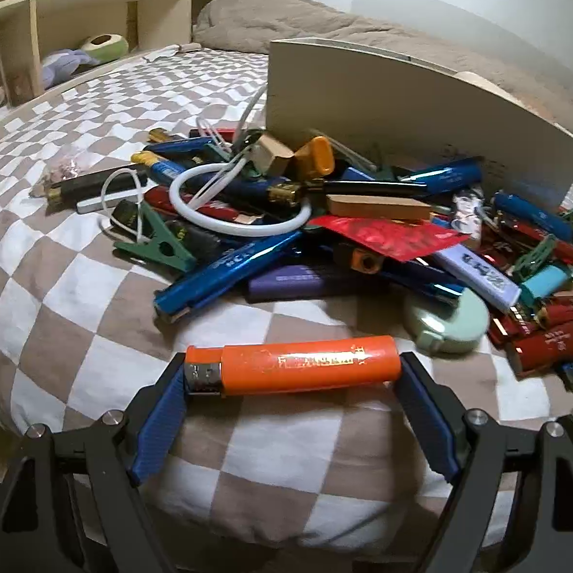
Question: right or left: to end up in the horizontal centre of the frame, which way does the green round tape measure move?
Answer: left

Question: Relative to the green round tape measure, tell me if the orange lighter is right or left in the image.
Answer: left

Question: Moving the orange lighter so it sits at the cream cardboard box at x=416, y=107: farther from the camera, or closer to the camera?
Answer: farther

